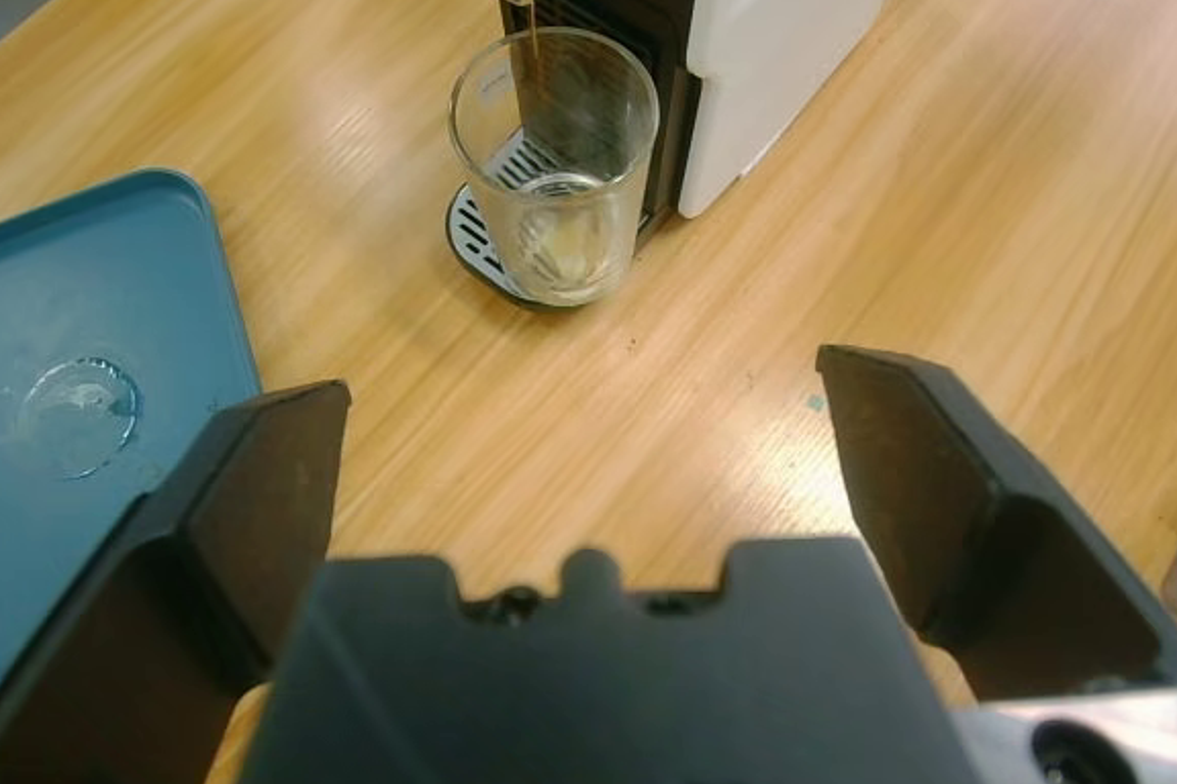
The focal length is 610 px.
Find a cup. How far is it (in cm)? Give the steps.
Position in the image: (554, 115)
Endpoints: (521, 33), (619, 280)
Span in pixels = √((619 - 521)² + (280 - 33)²) = 266 px
Actual span ≈ 10.5 cm
Depth = focal length · actual span / span in pixels = 610 · 10.5 / 266 = 24.1 cm
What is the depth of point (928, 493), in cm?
8.3
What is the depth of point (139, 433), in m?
0.291
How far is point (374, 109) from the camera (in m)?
0.342
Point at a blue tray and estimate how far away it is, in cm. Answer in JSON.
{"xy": [82, 339], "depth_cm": 30.5}
